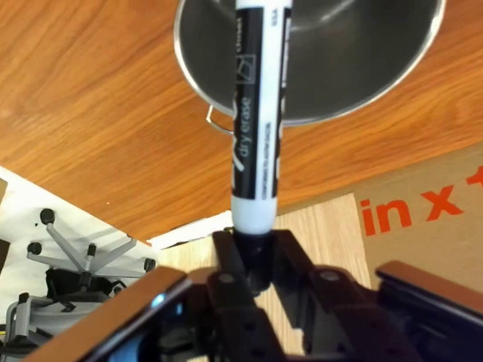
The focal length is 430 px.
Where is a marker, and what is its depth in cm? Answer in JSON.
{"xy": [247, 208], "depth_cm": 15.1}
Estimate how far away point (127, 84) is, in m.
0.281
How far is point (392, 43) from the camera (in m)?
0.174
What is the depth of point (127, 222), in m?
0.443
